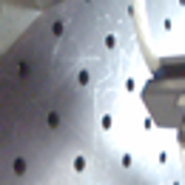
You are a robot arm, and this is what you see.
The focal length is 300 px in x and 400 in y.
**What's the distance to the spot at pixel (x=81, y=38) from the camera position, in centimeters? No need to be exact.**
16 cm.

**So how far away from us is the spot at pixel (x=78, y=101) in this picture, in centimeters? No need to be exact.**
16 cm.

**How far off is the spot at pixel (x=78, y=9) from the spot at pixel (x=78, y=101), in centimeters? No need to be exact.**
4 cm.

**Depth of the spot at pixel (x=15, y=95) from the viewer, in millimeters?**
134 mm.

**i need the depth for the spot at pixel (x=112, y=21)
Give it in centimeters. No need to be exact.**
17 cm.

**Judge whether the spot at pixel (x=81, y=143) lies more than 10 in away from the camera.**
Nope.

